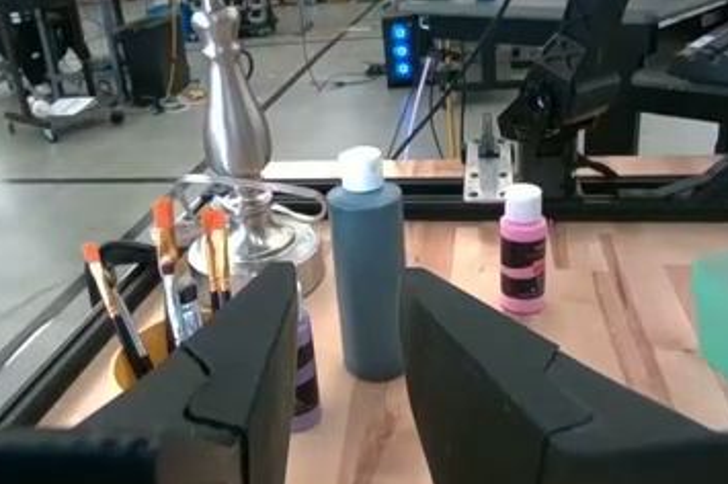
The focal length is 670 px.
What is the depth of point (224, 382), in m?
0.067
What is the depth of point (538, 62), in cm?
60.5
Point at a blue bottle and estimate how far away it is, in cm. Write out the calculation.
Position in the image: (366, 199)
Edge pixels: (336, 266), (405, 261)
Size in the image = √((405 - 336)² + (266 - 261)²) = 69 px
Real size ≈ 4.6 cm
Depth = focal length · real size / size in the image = 670 · 4.6 / 69 = 44.7 cm
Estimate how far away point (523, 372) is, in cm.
6.9
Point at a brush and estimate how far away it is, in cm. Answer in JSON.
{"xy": [128, 335], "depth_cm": 35.5}
